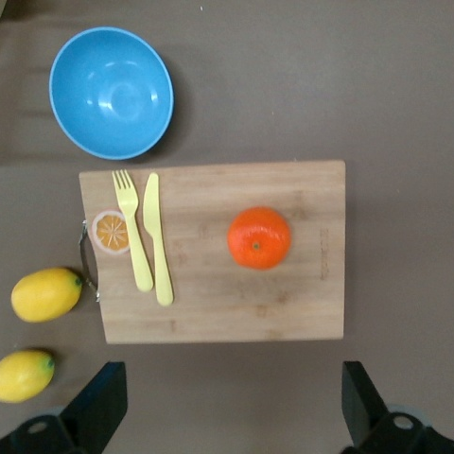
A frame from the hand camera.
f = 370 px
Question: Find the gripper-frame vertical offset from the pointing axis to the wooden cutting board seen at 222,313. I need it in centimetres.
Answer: 7.7 down

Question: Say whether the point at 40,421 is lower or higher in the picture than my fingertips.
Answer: lower

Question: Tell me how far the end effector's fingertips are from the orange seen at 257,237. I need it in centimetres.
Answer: 25.2

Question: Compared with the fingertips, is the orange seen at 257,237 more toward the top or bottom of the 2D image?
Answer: top

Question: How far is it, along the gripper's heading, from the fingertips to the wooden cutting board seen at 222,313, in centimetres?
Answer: 32.2

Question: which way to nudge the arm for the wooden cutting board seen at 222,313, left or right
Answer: left

